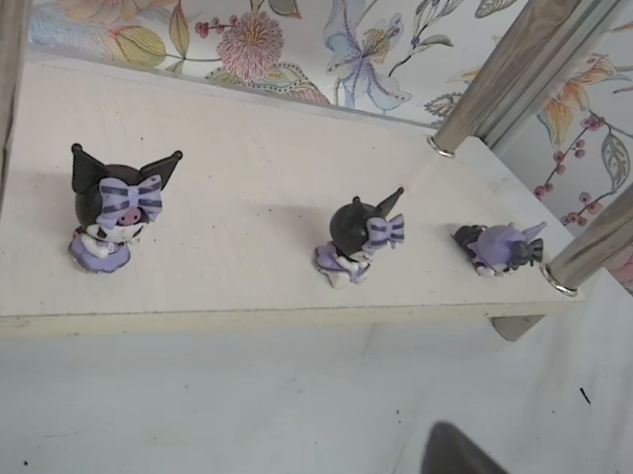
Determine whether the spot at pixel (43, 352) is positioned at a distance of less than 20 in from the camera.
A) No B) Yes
B
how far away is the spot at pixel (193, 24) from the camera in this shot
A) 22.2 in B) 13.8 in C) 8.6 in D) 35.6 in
A
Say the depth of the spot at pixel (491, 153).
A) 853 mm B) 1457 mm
A
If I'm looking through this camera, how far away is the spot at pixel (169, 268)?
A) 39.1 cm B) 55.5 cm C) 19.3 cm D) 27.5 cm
D
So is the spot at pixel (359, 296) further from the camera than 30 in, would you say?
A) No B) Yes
A
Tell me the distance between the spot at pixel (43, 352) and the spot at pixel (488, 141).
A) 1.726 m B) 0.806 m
B
